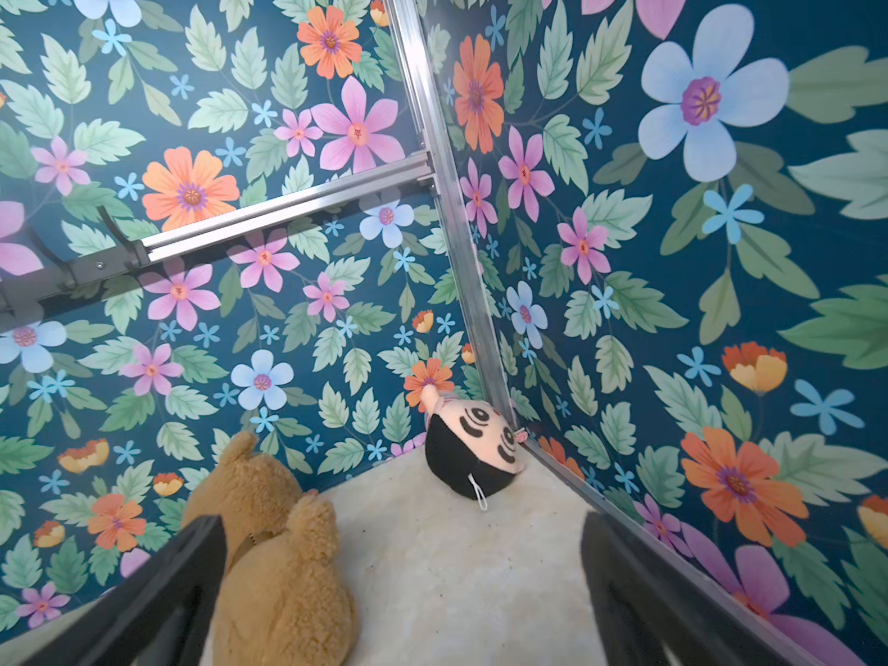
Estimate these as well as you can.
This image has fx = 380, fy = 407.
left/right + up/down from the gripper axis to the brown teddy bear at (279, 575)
Left 91 mm, down 216 mm.
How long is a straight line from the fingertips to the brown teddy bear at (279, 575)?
About 263 mm.
